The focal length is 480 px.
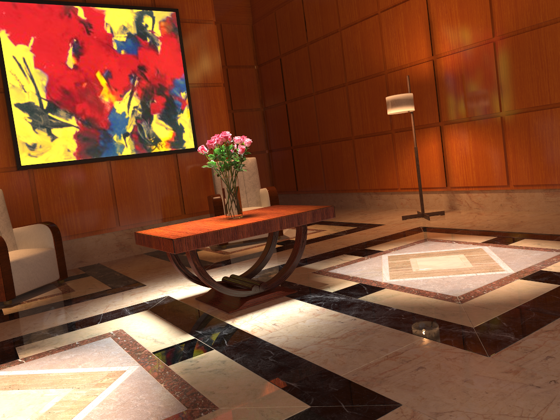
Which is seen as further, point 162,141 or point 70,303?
point 162,141

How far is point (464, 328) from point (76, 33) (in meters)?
4.89

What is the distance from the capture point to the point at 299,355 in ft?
7.24

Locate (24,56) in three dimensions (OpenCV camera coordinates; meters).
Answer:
(-2.63, -1.38, 4.98)

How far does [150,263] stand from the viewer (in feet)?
16.4

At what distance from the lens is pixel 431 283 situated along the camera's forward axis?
10.0 feet

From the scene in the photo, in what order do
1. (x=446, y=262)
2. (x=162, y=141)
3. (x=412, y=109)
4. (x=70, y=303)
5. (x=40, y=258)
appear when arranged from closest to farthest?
1. (x=446, y=262)
2. (x=70, y=303)
3. (x=40, y=258)
4. (x=412, y=109)
5. (x=162, y=141)

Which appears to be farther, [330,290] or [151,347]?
[330,290]

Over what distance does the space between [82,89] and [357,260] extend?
351 centimetres

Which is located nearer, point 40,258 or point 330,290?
point 330,290

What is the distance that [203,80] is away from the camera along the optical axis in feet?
20.1

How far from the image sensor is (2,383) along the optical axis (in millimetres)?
2338

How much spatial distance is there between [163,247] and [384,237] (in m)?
2.62

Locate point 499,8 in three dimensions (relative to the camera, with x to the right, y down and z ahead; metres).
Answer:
(2.30, -1.91, 5.09)

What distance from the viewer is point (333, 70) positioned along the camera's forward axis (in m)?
7.37

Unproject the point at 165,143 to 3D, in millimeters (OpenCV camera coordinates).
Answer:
(-1368, -562, 5787)

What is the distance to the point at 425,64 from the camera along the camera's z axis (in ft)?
19.6

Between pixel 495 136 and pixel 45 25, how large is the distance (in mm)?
4977

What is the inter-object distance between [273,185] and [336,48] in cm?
305

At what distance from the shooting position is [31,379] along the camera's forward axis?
2.34 m

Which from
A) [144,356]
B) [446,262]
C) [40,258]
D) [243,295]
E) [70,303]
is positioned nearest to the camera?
[144,356]

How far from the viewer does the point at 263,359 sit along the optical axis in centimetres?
222

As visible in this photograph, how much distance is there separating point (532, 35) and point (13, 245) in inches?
214
